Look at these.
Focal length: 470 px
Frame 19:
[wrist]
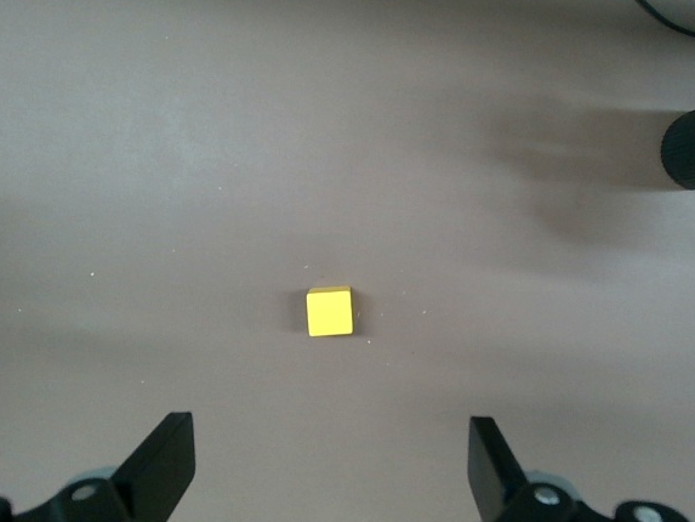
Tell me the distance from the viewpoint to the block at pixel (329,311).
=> 53.3cm
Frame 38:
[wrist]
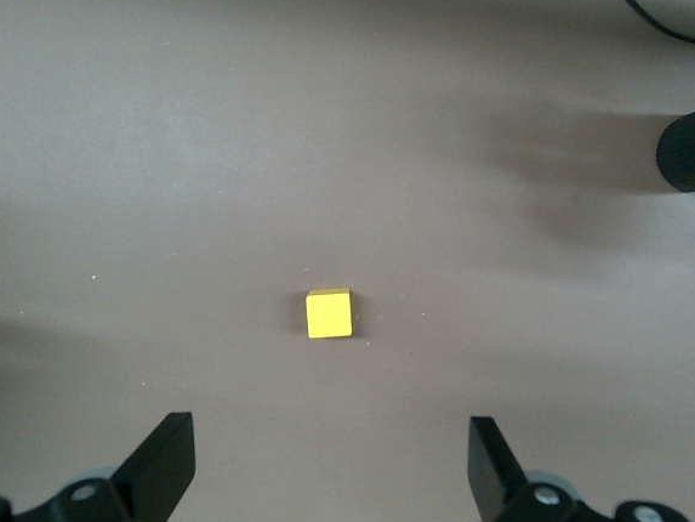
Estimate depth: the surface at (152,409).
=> 60.5cm
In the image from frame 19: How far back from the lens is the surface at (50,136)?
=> 57.6cm
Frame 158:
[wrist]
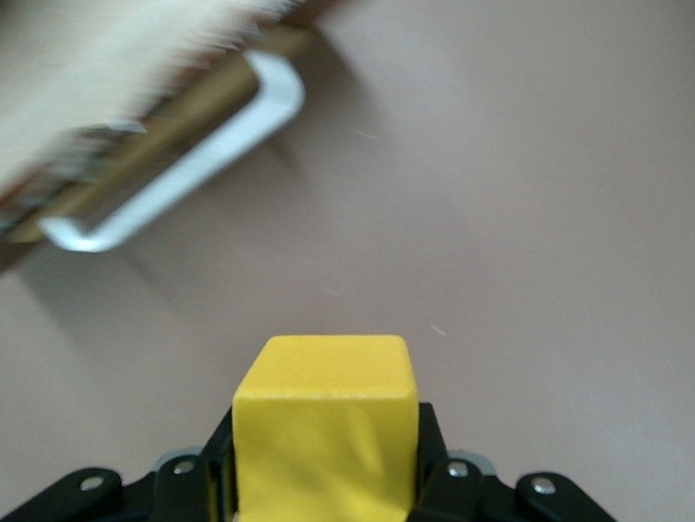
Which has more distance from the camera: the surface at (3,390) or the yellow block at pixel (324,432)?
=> The surface at (3,390)
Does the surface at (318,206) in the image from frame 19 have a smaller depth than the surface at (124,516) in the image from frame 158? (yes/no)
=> No
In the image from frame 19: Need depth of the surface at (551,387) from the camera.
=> 58.0cm
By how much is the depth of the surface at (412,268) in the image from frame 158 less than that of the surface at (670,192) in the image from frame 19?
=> 13.0cm
